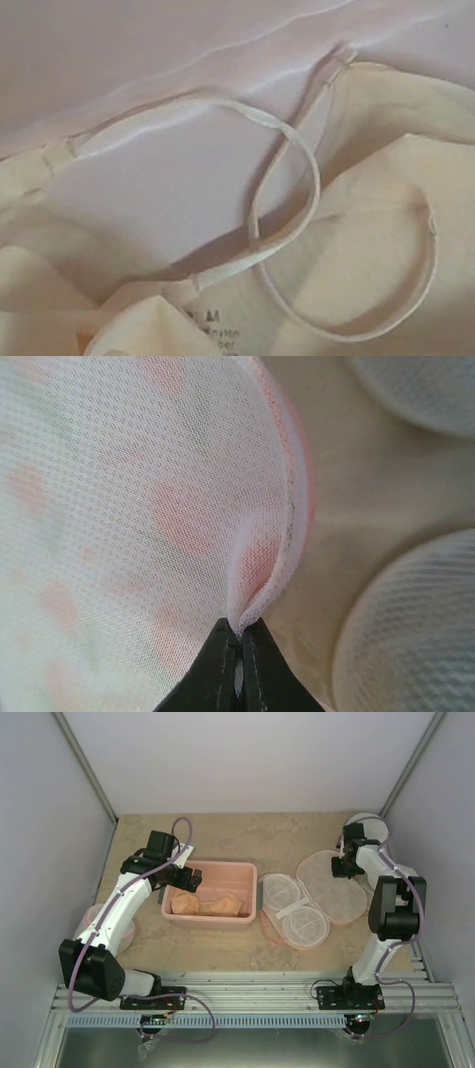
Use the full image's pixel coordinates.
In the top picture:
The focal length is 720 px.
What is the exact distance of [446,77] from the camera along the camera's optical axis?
11.82 inches

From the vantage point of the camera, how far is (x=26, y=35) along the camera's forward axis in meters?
0.161

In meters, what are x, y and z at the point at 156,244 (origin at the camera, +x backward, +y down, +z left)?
(-0.272, 0.025, 0.031)

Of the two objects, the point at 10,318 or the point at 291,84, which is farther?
the point at 291,84

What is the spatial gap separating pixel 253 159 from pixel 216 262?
0.139 feet

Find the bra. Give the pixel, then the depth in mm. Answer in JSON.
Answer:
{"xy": [384, 254], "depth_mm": 272}

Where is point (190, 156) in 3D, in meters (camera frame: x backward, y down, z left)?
(-0.278, -0.009, 0.019)

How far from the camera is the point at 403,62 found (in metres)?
0.298

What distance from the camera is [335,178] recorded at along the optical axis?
28.2 centimetres

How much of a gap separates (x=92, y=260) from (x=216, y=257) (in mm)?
48

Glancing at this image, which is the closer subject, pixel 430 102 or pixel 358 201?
pixel 358 201

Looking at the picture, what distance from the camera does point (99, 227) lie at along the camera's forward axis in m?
0.267

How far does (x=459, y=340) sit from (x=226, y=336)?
0.270ft

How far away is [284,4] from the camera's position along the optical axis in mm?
230

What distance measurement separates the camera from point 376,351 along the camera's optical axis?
0.864ft

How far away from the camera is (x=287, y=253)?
0.274 m

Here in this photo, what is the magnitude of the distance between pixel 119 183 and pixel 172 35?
0.078 metres
